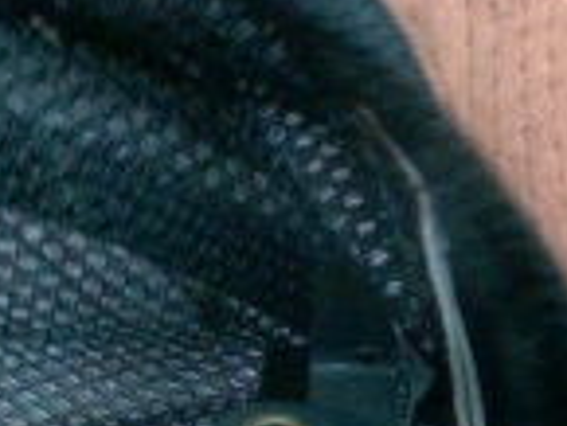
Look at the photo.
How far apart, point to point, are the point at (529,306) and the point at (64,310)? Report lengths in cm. 6.2 cm.
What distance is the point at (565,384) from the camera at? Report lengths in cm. 7.6 cm.
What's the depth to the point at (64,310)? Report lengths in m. 0.112 m.
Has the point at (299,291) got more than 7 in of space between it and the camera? No.
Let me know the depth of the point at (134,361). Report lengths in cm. 11.2 cm.
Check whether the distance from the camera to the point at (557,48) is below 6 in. Yes.
